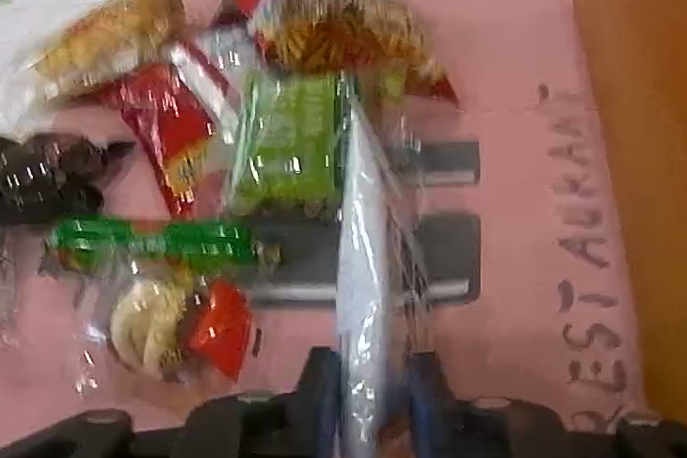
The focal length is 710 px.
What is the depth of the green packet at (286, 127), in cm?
25.6
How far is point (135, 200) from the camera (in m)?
0.28
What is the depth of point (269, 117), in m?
0.25
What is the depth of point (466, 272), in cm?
23.7
